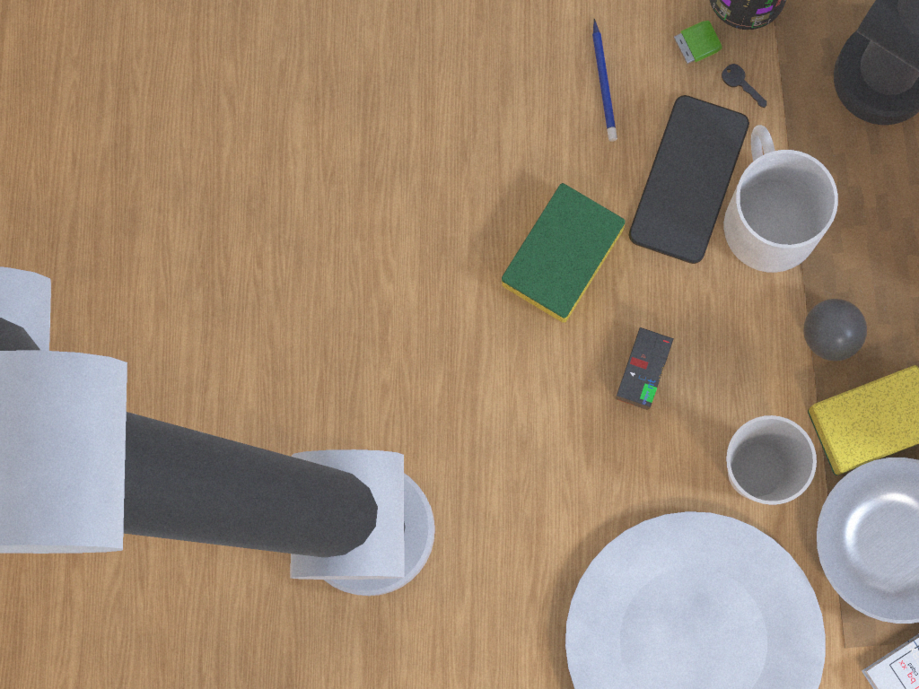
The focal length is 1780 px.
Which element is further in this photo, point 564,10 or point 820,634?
point 564,10

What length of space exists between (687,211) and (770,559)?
0.331 metres

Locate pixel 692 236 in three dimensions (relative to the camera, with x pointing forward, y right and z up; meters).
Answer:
(1.664, 0.217, 0.101)

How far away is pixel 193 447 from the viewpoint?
107.3cm

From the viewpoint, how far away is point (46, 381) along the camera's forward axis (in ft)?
2.990

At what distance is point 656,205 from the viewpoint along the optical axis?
167.0 cm

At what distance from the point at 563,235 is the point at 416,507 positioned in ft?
0.932

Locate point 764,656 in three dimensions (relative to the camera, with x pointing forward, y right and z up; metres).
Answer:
(1.603, 0.274, -0.280)

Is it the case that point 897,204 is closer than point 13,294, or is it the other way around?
point 13,294

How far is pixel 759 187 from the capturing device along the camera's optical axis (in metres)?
1.670

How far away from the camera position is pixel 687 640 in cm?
160.9

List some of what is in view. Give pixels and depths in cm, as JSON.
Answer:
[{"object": "plug", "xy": [698, 42], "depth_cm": 169.1}, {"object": "key", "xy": [739, 81], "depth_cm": 169.0}]

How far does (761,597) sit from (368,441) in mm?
386

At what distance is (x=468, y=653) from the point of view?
1.619 meters

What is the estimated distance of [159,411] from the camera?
1667mm

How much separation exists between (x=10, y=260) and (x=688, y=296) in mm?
643

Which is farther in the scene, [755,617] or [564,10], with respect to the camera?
[564,10]

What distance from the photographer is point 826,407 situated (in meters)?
1.603
